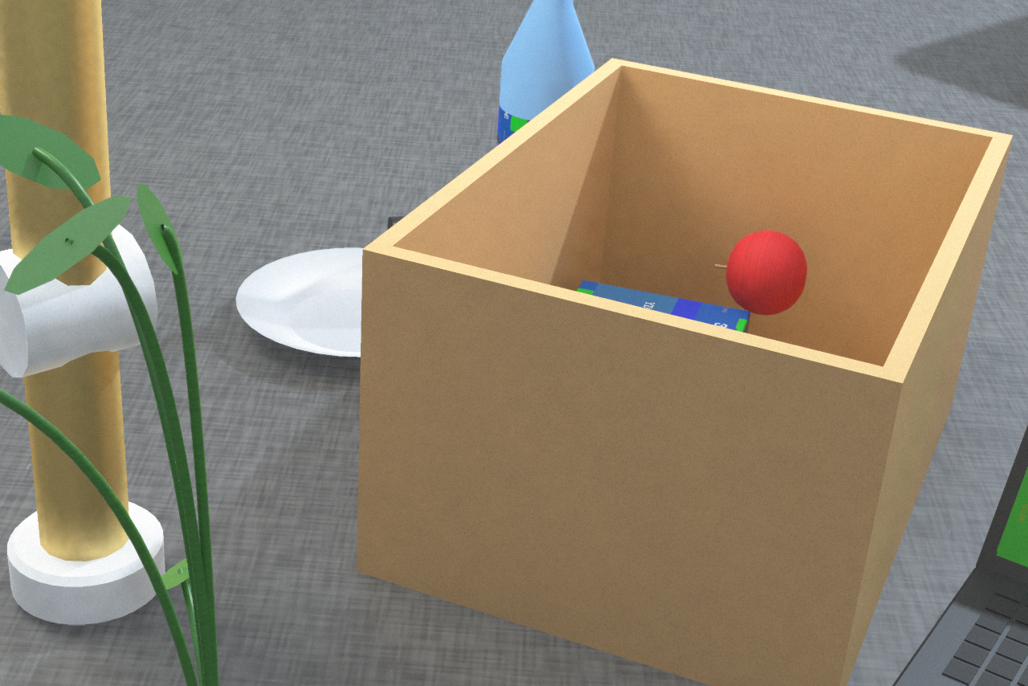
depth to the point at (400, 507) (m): 0.934
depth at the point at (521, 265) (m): 1.080
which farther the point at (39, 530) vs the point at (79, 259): point at (39, 530)
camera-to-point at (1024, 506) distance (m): 0.990
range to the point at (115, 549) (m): 0.913
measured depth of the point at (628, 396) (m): 0.836
